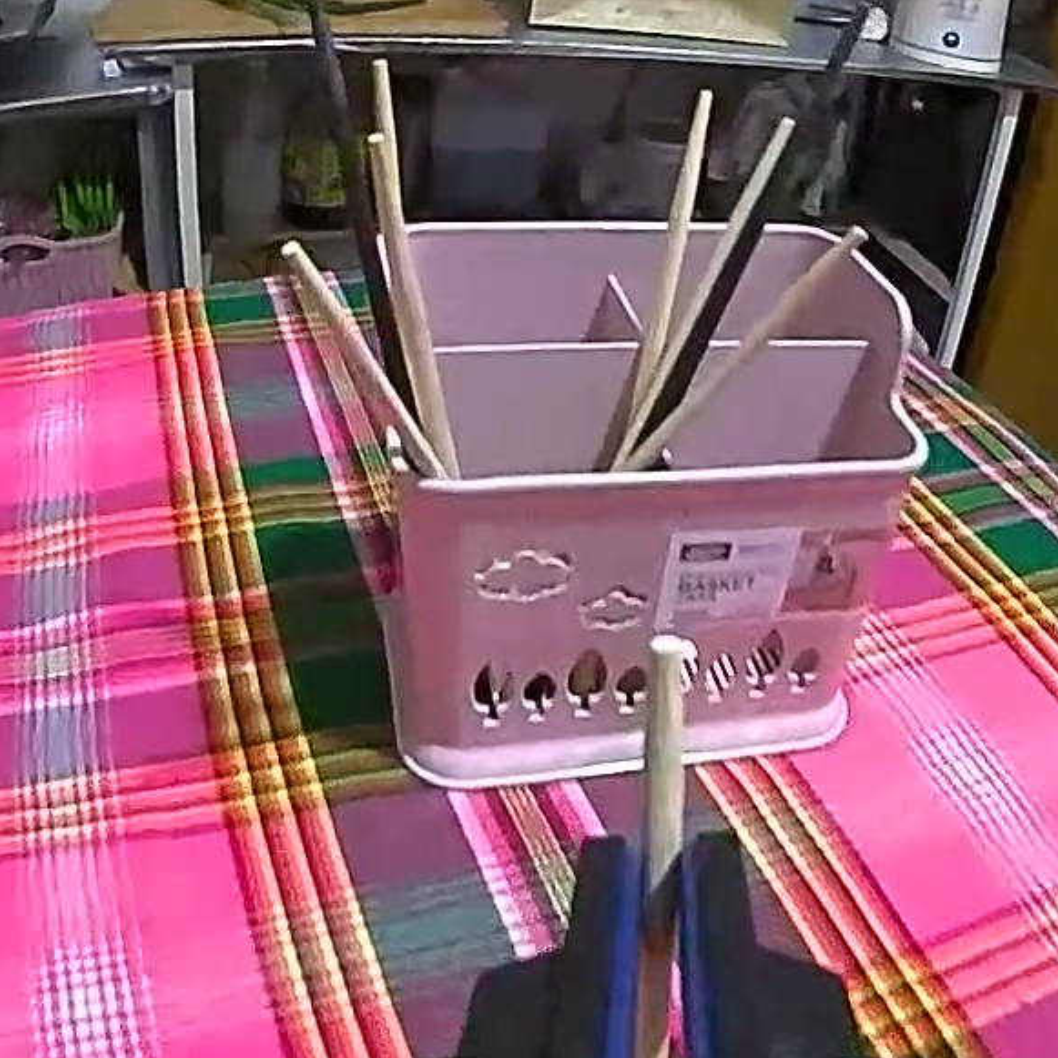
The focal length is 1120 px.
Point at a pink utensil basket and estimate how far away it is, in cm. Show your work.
Position in the image: (539, 565)
Edges: (396, 506), (900, 506)
Apparent size = 900 - 396 = 504 px
Actual size ~ 13.7 cm
Distance = focal length * actual size / apparent size = 1120 * 13.7 / 504 = 30.4 cm
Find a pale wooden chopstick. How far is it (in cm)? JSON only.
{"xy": [722, 376], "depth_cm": 31.5}
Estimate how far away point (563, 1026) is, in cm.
8.5
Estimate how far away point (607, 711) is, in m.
0.333
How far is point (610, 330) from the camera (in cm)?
33.8
